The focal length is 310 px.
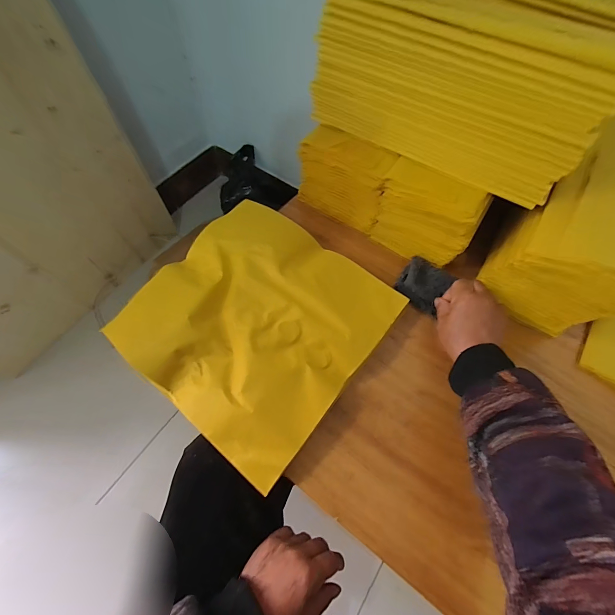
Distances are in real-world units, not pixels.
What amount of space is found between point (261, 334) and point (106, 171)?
71.3 centimetres

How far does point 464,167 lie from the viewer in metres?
0.37

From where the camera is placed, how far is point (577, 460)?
0.24 metres

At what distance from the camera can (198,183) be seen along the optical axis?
1078 mm

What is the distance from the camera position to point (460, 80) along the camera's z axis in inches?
12.84

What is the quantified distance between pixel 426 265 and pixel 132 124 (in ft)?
2.74

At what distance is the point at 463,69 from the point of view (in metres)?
0.32

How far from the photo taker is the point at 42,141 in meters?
0.65

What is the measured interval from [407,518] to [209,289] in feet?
1.16

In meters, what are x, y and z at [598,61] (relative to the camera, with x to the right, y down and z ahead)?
(0.259, -0.219, 0.275)

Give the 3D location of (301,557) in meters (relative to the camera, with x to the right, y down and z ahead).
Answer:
(-0.006, 0.264, 0.327)

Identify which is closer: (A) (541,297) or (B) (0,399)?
(A) (541,297)

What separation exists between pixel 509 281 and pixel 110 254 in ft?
3.17

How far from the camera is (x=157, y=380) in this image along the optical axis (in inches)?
14.37

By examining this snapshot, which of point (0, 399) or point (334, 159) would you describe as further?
point (0, 399)

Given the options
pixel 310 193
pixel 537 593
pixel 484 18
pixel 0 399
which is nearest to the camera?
pixel 537 593

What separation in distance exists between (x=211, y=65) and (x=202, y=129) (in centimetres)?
17.6

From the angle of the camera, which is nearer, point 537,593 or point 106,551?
point 537,593

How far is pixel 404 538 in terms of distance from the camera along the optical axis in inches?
12.61

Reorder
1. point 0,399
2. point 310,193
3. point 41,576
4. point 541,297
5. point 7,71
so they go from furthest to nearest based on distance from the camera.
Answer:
1. point 41,576
2. point 0,399
3. point 7,71
4. point 310,193
5. point 541,297

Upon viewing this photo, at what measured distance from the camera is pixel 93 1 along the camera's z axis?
0.66 metres

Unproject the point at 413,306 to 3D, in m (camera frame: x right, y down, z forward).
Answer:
(0.150, -0.002, 0.439)

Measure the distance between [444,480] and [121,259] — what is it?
96.7 cm
